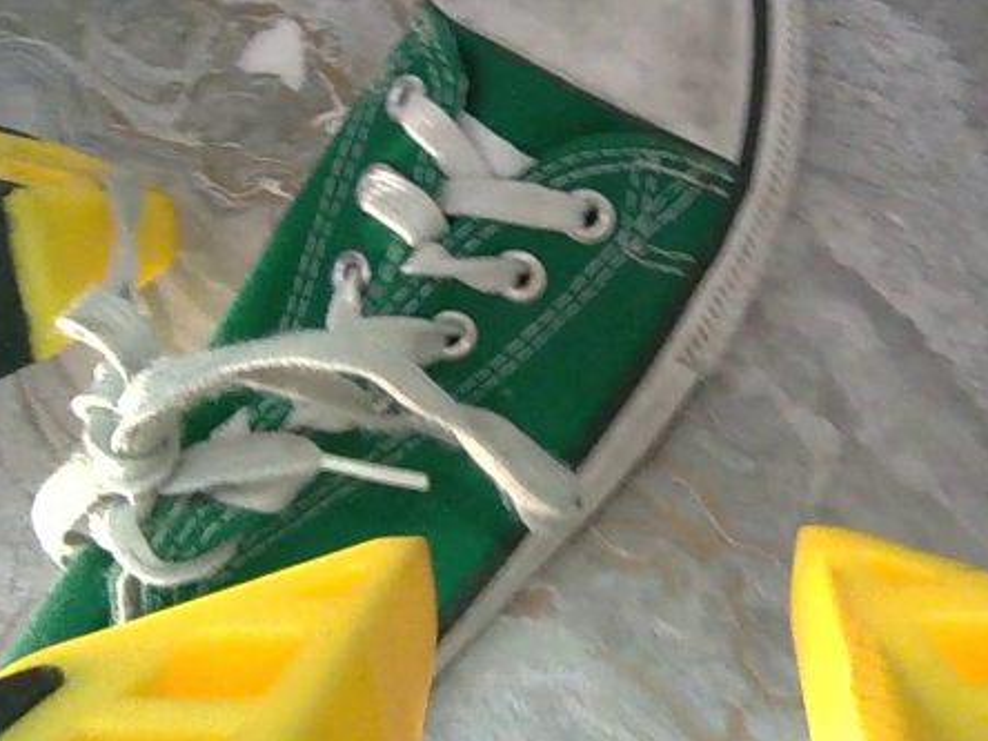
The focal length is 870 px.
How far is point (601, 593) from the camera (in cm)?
17.7
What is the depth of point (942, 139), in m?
0.18
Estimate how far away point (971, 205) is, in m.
0.18
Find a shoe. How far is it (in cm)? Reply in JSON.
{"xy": [557, 245], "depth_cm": 16.0}
